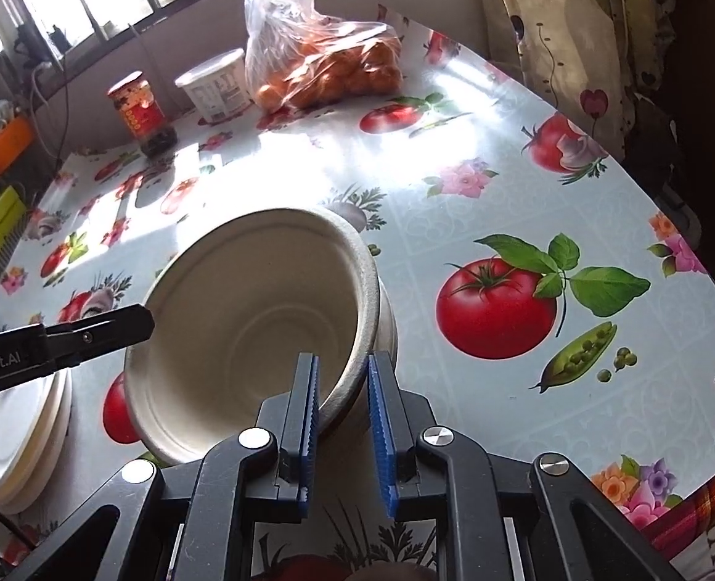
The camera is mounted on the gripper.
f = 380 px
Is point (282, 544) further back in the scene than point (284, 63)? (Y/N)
N
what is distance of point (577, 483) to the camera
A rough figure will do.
Around 61 mm
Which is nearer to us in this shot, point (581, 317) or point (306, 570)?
Point (306, 570)
